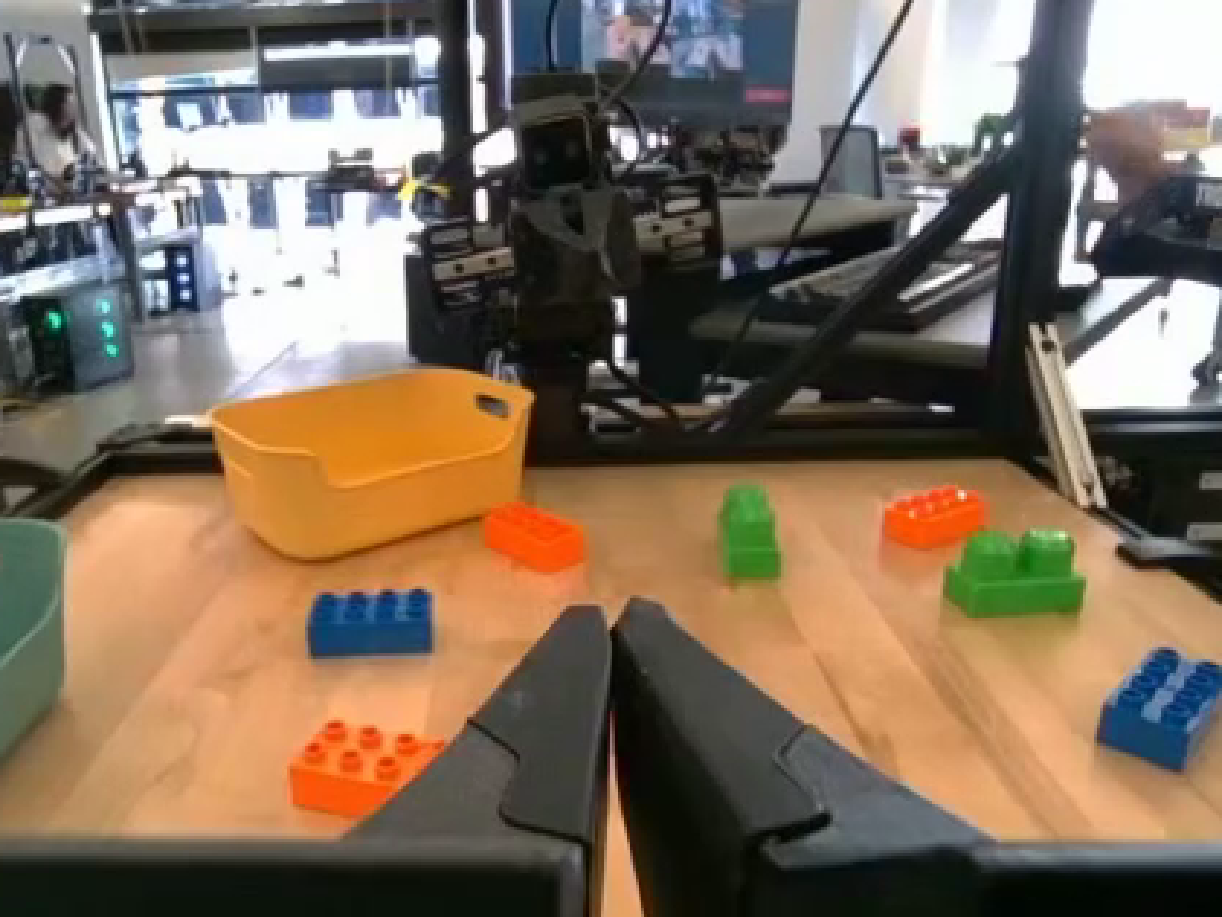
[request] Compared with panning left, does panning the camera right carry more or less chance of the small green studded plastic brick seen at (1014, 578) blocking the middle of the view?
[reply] More.
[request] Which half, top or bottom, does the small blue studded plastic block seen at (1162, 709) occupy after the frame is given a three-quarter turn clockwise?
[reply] Top.
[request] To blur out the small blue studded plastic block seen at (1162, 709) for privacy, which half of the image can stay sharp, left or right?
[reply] Left.
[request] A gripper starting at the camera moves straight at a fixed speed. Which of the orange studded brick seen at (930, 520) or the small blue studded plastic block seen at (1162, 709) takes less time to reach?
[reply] The small blue studded plastic block.
